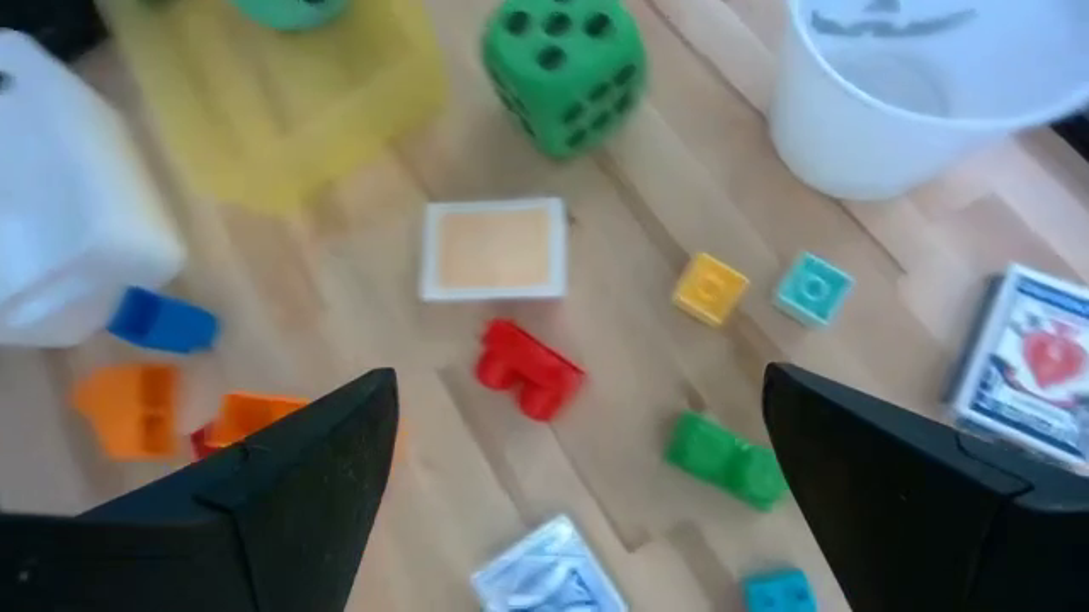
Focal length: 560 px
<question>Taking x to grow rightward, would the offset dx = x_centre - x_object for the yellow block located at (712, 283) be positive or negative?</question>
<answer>negative</answer>
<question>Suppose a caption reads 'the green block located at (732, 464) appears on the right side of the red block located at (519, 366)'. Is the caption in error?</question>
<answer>no</answer>
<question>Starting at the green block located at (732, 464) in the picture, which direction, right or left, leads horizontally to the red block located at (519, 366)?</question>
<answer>left</answer>
